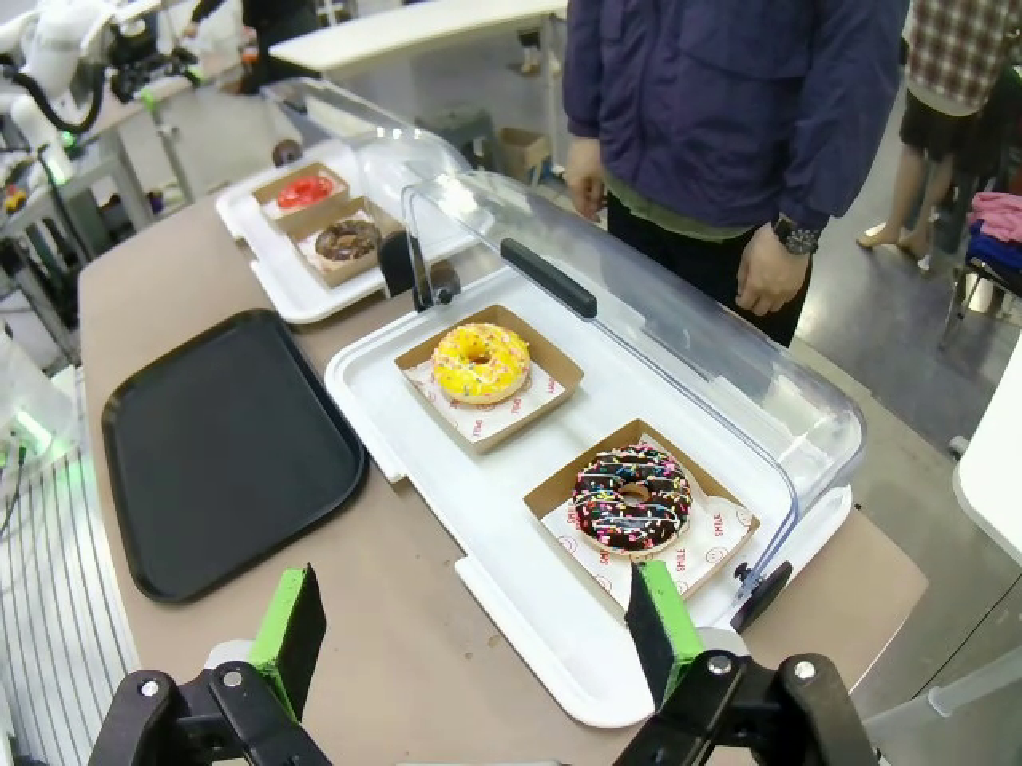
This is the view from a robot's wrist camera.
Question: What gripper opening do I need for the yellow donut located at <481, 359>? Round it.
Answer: 0.09 metres

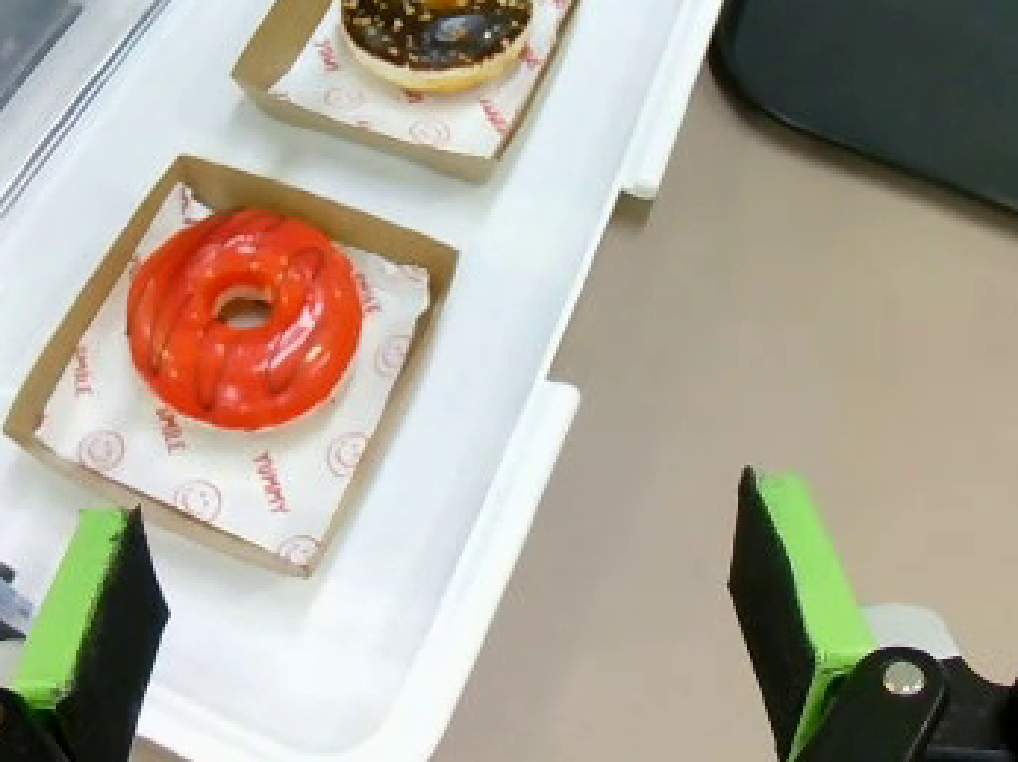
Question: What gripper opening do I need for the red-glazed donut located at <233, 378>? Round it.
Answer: 0.09 metres

